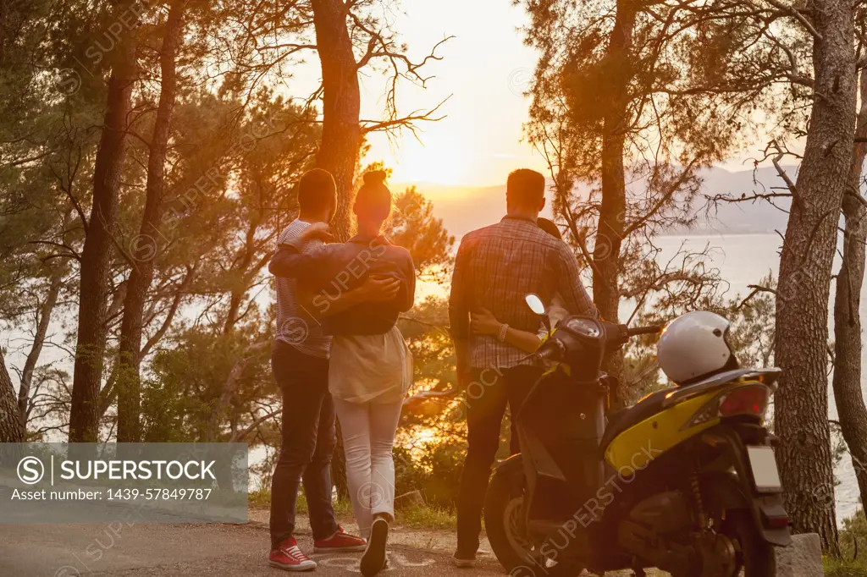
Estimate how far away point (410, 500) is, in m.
8.820
